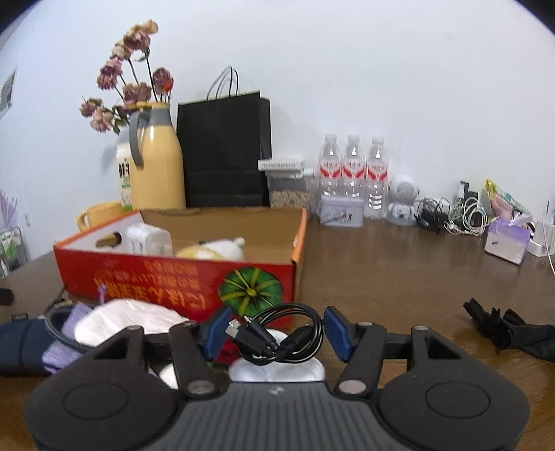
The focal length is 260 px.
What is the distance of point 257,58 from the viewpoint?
23.61 inches

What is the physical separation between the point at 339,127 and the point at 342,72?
16.7cm

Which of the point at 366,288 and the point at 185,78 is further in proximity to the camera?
the point at 185,78

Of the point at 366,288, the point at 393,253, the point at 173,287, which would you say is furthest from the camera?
the point at 393,253

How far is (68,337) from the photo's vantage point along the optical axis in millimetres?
145

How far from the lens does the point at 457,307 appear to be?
257 mm

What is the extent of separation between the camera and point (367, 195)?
0.636 m

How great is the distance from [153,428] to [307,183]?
0.584 metres

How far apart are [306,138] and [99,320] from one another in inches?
25.87

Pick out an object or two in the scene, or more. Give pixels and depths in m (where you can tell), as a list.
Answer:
- small speaker (402, 200): 0.613 m
- white case (278, 371)
- coiled black cable (281, 337)
- black cloth (510, 330)
- tissue box (506, 239)

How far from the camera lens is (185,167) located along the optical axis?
2.137 feet

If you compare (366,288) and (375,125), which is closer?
(366,288)

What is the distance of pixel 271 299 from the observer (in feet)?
0.737

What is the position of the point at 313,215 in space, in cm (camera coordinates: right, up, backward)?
(8.7, 8.6, -63.7)

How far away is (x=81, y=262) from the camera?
0.245 meters

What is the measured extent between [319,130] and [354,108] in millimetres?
120

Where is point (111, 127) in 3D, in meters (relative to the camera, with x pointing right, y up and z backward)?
(-0.477, 0.353, -0.565)

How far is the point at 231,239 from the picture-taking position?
1.494 feet
